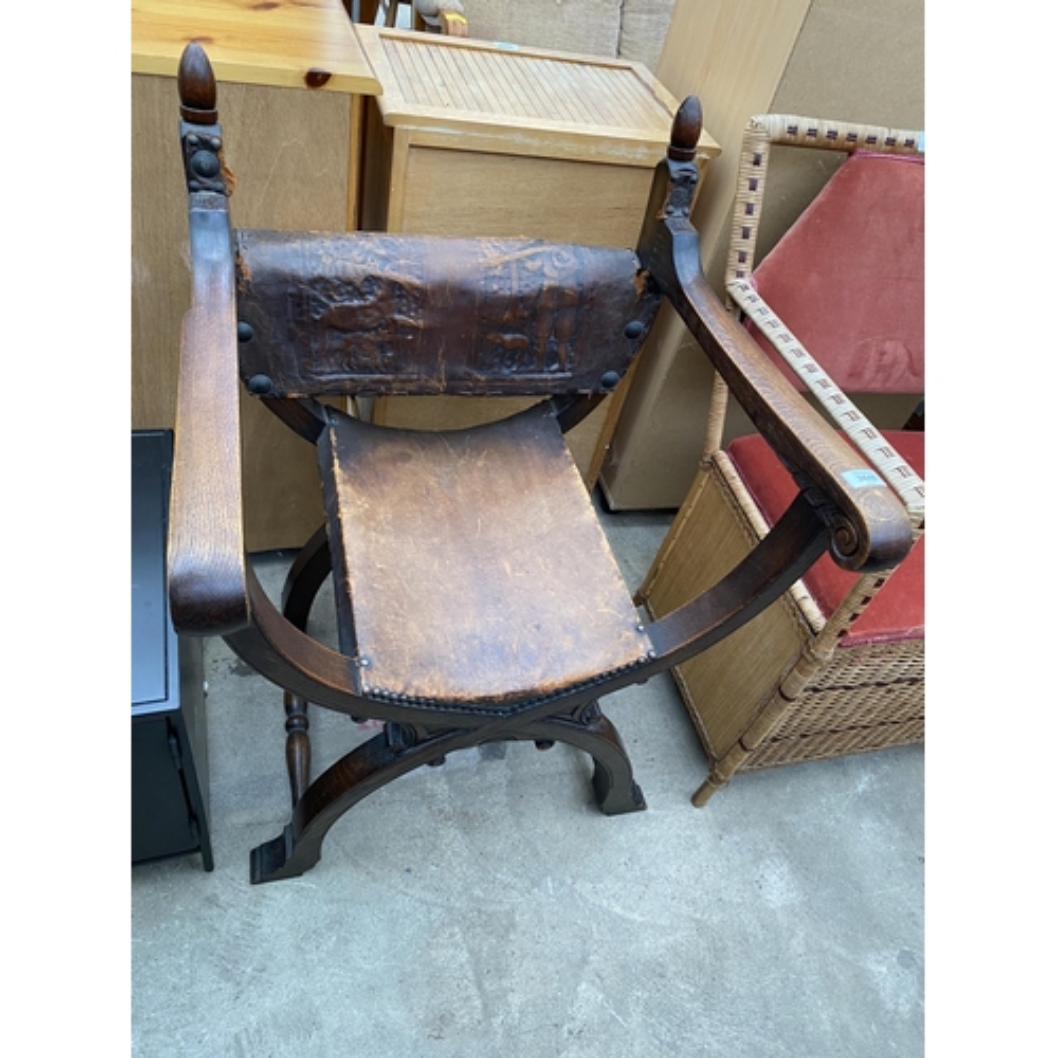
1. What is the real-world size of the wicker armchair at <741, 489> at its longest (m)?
Around 0.82m, longest side.
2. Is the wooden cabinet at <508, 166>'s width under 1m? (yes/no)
yes
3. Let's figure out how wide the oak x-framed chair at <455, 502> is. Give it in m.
0.67m or so.
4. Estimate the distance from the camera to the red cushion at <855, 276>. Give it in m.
Depth: 1.49m.
